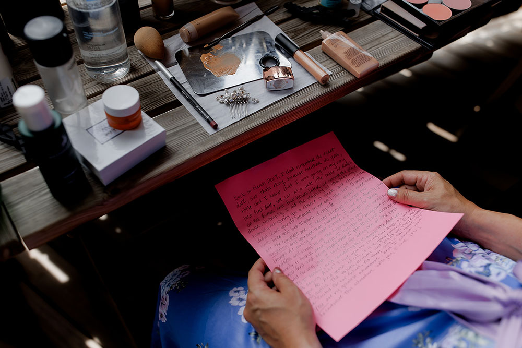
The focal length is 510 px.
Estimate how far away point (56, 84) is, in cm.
59.0
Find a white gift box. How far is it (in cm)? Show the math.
Pixel: (111, 142)
Opposite edges: (67, 132), (164, 145)
Size in the image = sqrt((164 - 67)**2 + (145 - 132)**2) = 98 px
Actual size ~ 11.4 cm
Distance from the camera = focal length * actual size / size in the image = 510 * 11.4 / 98 = 59.3 cm
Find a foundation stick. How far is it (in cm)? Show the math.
Pixel: (303, 59)
Opposite edges: (277, 35), (327, 81)
Size in the image = sqrt((327 - 277)**2 + (81 - 35)**2) = 68 px
Actual size ~ 9.6 cm
Distance from the camera = focal length * actual size / size in the image = 510 * 9.6 / 68 = 72.0 cm
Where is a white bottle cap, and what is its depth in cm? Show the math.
Pixel: (33, 107)
Opposite edges: (22, 86), (45, 129)
Size in the image = sqrt((45 - 22)**2 + (129 - 86)**2) = 49 px
Actual size ~ 4.6 cm
Distance from the camera = focal length * actual size / size in the image = 510 * 4.6 / 49 = 47.9 cm
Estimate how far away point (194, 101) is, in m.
0.677
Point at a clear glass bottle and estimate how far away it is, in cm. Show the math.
Pixel: (56, 63)
Opposite edges: (39, 16), (73, 112)
Size in the image = sqrt((73 - 39)**2 + (112 - 16)**2) = 102 px
Actual size ~ 11.2 cm
Distance from the camera = focal length * actual size / size in the image = 510 * 11.2 / 102 = 56.0 cm
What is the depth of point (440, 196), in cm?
68.7
